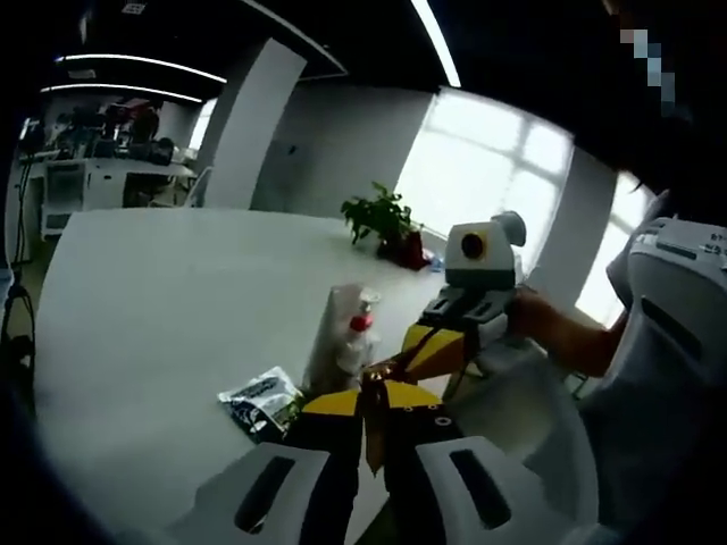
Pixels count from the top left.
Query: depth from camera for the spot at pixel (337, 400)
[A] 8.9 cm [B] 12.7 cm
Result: [A] 8.9 cm
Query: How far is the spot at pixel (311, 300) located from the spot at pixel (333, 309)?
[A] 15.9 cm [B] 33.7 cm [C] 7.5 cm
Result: [B] 33.7 cm
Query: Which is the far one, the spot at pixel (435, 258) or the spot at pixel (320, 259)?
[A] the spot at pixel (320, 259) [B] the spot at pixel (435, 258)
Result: [B] the spot at pixel (435, 258)
